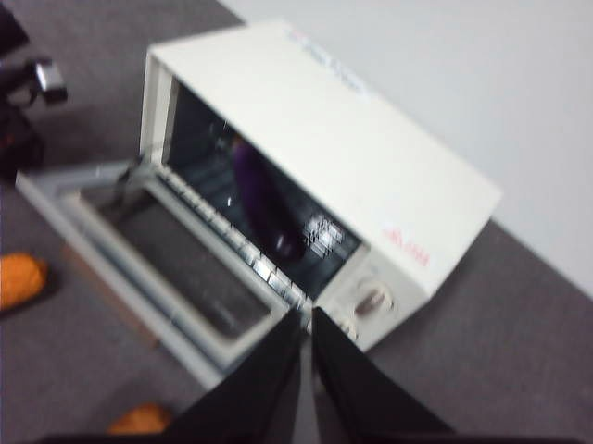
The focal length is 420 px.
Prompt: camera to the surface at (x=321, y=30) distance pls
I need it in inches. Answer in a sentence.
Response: In this image, the depth of the surface at (x=321, y=30) is roughly 32.6 inches.

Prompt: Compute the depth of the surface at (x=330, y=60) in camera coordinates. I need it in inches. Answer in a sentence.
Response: From where the picture was taken, the surface at (x=330, y=60) is about 20.6 inches away.

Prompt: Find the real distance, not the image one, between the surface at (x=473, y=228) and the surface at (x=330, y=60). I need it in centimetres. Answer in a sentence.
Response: The surface at (x=473, y=228) and the surface at (x=330, y=60) are 27.2 centimetres apart.

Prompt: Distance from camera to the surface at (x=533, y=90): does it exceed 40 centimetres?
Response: yes

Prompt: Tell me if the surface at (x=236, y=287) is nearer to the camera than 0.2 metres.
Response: no

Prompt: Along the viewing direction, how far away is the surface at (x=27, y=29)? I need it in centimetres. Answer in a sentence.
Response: Seen from the camera, the surface at (x=27, y=29) lies at a depth of 66.3 centimetres.

